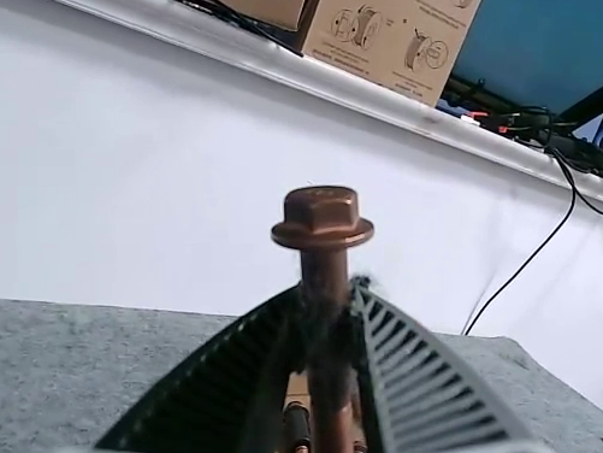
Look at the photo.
The camera is separated from the bolt at (323, 222) by 120 mm.
Comparing how far the surface at (474, 217) and the surface at (105, 413) are from the camera, the nearer is the surface at (105, 413).
From the look of it, the surface at (362, 171) is 573 mm from the camera.
The surface at (276, 311) lies at roughly 129 mm from the camera.
